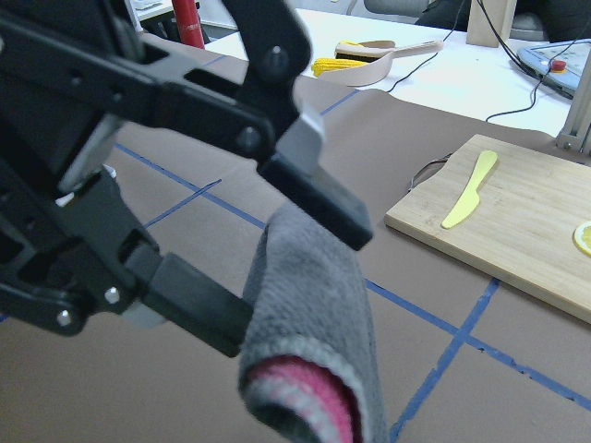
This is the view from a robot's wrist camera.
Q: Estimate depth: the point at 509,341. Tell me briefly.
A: Measured from the camera, the point at 509,341 is 396 mm away.
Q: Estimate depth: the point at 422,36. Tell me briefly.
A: Measured from the camera, the point at 422,36 is 1312 mm away.
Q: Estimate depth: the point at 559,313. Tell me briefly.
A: Measured from the camera, the point at 559,313 is 413 mm away.
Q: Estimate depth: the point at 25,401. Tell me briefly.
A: Measured from the camera, the point at 25,401 is 398 mm away.
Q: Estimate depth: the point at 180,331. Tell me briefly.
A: Measured from the camera, the point at 180,331 is 441 mm away.
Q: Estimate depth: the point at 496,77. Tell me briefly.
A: Measured from the camera, the point at 496,77 is 1061 mm away.
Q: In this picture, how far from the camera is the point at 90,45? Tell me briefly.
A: The point at 90,45 sits 115 mm from the camera.
